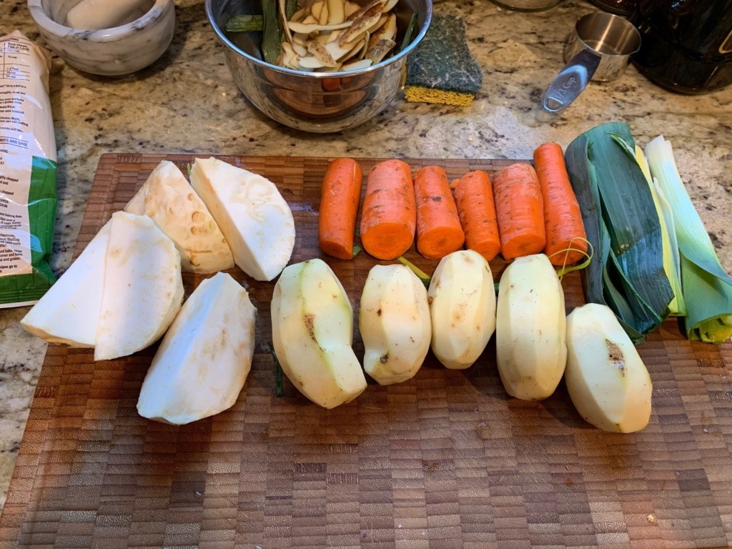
What distance separates the leek at <620, 230> from the camera? [cm]

50.2 centimeters

Please give distance of the quartered celery root at <201, 356> from the peeled potato at <605, 372>. [cm]

24.3 centimeters

Please tell me whether the quartered celery root at <201, 356> or the orange carrot at <558, 207> is farther from the camera.

The orange carrot

Compare the depth of the peeled potato at <605, 372> and the green and yellow scrub sponge at <444, 66>. Which is farther?

The green and yellow scrub sponge

What's the range from the camera to the metal measuring cup at <592, 56>? [cm]

62.9 centimeters

